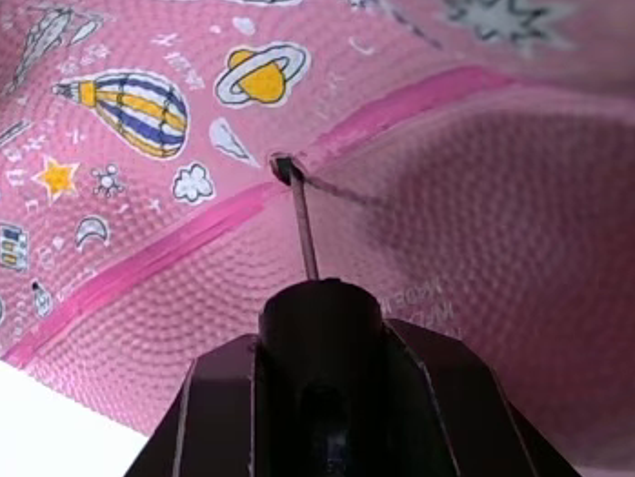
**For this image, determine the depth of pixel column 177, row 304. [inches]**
Roughly 5.8 in from the viewpoint.

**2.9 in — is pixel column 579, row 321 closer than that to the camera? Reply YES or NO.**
NO.

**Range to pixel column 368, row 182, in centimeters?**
About 12.5 cm from the camera.

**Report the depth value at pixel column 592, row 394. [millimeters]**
Its depth is about 93 mm.

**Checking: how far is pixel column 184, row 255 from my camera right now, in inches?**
Its depth is about 5.8 in.

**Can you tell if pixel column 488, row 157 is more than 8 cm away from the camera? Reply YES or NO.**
YES.

